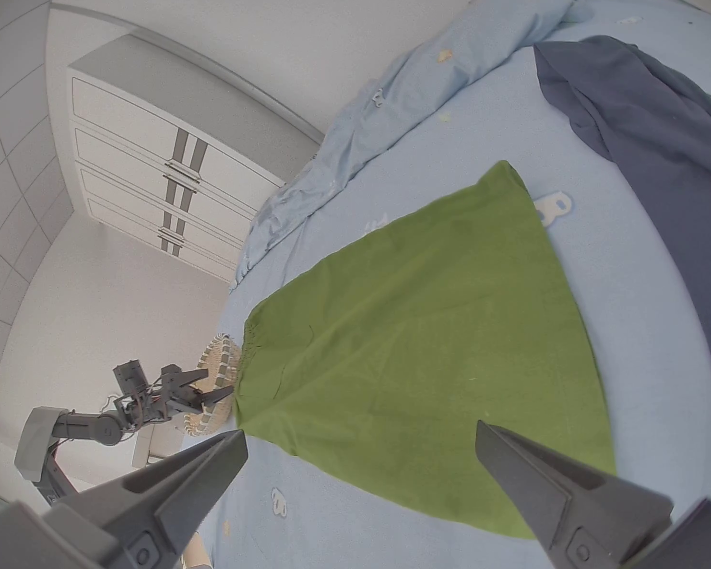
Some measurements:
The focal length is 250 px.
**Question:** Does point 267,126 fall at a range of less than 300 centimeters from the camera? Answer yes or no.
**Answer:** yes

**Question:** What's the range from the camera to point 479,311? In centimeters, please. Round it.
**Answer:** 17 centimeters

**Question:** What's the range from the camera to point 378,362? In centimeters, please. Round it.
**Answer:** 20 centimeters

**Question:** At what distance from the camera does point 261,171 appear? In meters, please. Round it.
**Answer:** 1.24 meters

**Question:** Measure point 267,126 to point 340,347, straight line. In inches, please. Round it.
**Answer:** 61 inches

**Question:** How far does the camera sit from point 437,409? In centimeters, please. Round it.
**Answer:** 15 centimeters

